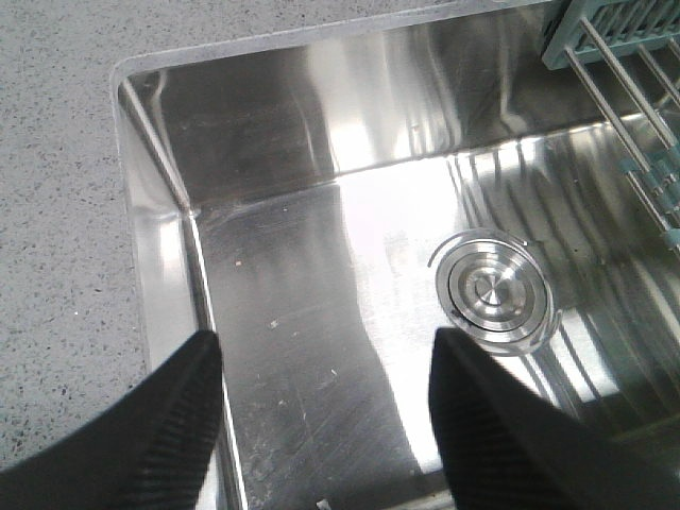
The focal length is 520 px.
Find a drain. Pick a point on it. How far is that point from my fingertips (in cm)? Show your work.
Where the fingertips would meet: pixel (328, 365), depth: about 12.0 cm
Drain: pixel (494, 292), depth: about 52.4 cm
Ahead = object depth - fingertip depth = 52.4 - 12.0 = 40.4 cm
Right of the fingertips: about 16.6 cm
Down from the fingertips: about 2.8 cm
Distance = sqrt(ahead^2 + right^2 + down^2) = sqrt(40.4^2 + 16.6^2 + 2.8^2) = 43.8 cm
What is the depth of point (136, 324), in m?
0.285
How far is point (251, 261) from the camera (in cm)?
51.1
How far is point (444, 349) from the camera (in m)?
0.107
